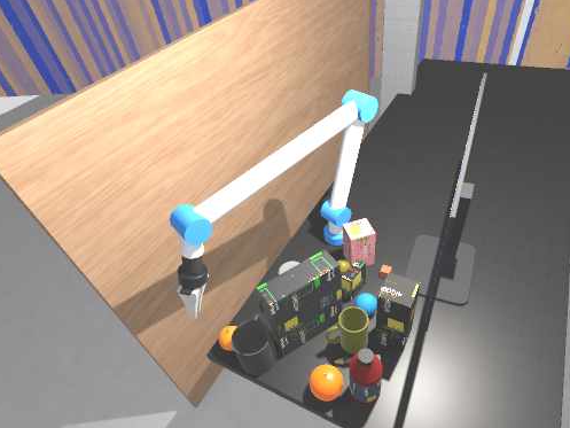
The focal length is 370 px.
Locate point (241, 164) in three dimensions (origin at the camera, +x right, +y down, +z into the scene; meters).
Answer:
(-0.160, -0.178, 1.387)

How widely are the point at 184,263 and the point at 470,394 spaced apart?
0.68 m

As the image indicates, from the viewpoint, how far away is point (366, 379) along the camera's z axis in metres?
0.69

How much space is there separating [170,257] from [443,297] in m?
0.81

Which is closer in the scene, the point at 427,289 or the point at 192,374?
the point at 427,289

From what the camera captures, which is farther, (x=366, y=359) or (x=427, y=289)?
(x=427, y=289)

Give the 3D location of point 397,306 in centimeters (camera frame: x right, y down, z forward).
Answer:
(23.0, 19.1, 73.3)

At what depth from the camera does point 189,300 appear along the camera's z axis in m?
0.84

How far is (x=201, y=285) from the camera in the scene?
2.709 feet

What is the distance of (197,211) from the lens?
2.504ft

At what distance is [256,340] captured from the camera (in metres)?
0.91

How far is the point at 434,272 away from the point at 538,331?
272 mm

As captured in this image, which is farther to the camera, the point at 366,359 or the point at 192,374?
the point at 192,374

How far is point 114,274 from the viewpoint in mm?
1009

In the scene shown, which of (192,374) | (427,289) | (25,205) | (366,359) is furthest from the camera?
(192,374)

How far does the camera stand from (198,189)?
1.22m

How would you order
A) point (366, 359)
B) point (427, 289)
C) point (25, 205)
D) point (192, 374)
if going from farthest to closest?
point (192, 374)
point (427, 289)
point (25, 205)
point (366, 359)

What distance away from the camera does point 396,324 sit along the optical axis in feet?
2.54

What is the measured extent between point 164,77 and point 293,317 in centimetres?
70.2

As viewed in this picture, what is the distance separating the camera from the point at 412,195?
1.24 metres

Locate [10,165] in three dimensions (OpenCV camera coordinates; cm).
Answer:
(-52.7, -9.0, 74.7)

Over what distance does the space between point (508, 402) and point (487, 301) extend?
0.25 m

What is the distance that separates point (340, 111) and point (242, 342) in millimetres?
601
